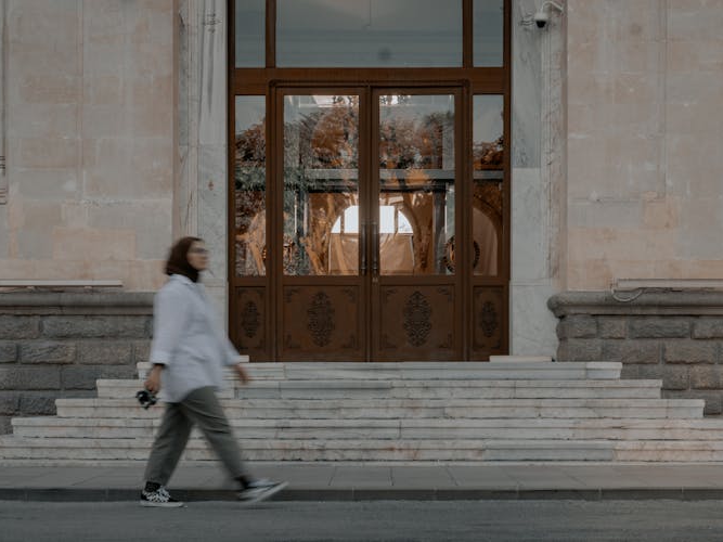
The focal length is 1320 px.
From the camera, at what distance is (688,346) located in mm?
15269

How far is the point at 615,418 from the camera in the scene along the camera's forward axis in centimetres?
1362

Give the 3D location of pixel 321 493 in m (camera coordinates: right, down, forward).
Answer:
(-0.32, 1.77, 10.49)

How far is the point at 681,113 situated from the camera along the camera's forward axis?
611 inches

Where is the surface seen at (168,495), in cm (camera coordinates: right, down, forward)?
(-146, 170, 1000)

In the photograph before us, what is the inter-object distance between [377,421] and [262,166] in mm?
4615

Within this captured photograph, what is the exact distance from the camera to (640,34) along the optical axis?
15592 millimetres

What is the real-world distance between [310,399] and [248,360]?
8.21 ft

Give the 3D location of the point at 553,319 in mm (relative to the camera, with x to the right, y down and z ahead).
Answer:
(2344, 589, 16113)

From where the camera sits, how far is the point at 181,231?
1618 centimetres

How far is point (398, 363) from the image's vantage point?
1541cm

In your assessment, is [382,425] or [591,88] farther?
[591,88]

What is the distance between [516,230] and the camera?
1641 centimetres

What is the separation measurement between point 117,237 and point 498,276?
4.75 metres

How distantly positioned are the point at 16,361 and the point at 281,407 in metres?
3.62

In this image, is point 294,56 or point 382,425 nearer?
point 382,425

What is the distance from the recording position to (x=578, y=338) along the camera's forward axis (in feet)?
50.3

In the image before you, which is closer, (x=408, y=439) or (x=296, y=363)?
(x=408, y=439)

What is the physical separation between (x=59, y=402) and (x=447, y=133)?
6.05 metres

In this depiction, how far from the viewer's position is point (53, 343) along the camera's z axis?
50.7 feet

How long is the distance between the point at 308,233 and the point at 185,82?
243 cm
